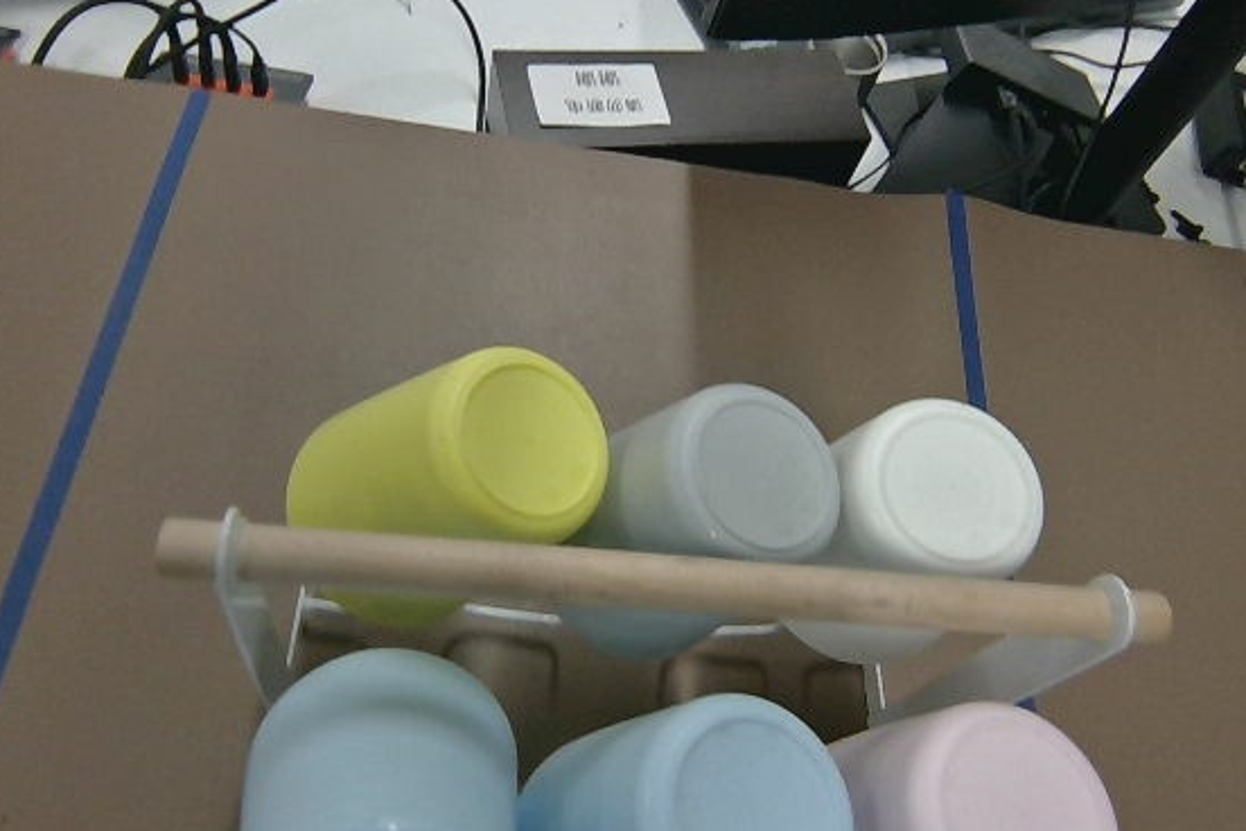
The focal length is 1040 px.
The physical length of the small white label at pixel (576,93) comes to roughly 7.7 centimetres.
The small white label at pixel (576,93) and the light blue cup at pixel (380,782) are 45.8 centimetres apart.
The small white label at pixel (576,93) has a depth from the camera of 61.4 centimetres.
